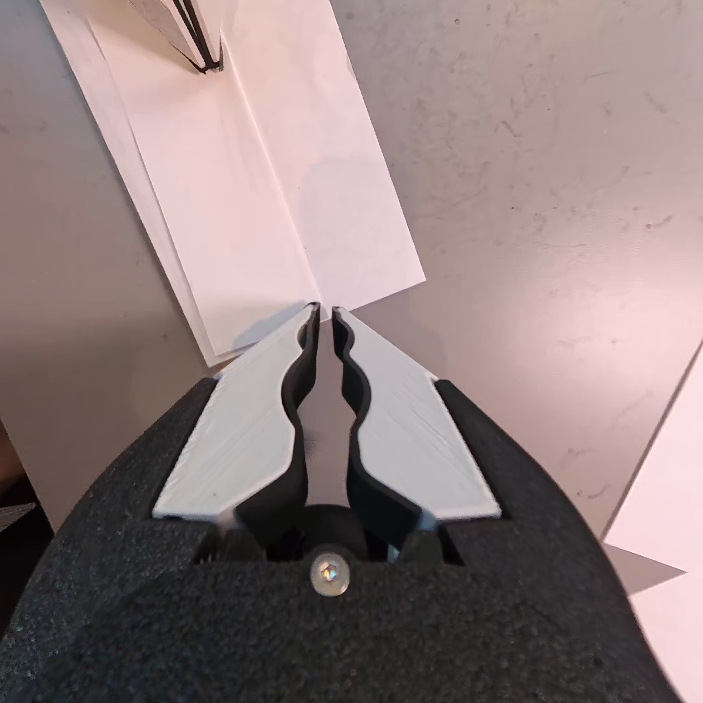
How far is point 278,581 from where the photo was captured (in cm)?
5.1

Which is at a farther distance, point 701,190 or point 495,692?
point 701,190

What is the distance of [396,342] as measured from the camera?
16.6cm

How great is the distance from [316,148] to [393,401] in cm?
12.0

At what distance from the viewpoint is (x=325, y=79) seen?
0.147m

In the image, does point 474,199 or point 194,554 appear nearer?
point 194,554

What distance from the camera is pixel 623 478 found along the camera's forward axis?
188 millimetres

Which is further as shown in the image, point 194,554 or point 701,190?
point 701,190

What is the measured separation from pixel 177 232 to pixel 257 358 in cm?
8.5

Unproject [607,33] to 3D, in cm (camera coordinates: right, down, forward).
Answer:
(10.9, -13.7, 15.7)

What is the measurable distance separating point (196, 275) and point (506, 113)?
15.4 cm

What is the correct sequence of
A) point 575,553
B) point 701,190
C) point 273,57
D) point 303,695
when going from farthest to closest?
point 701,190 → point 273,57 → point 575,553 → point 303,695

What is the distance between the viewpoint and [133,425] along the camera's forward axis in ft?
0.516

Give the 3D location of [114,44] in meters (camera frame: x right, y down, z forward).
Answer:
(-0.097, -0.126, 0.135)

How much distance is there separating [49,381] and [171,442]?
0.124 meters

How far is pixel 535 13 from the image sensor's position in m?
0.153

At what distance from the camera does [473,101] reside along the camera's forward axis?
0.155 m

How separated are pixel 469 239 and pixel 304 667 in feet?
0.529

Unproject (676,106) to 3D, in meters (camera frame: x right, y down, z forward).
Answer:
(0.142, -0.109, 0.165)

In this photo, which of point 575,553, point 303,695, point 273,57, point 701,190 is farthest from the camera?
point 701,190

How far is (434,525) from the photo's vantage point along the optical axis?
64 mm

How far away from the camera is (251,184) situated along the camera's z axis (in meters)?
0.149
